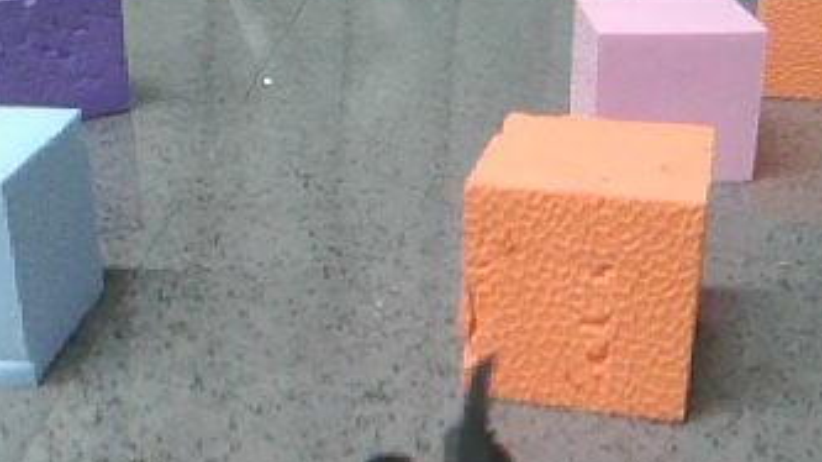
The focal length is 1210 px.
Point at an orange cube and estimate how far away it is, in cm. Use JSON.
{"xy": [586, 208], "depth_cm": 29.5}
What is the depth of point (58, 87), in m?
0.524
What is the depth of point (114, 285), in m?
0.387
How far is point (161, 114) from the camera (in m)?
0.547
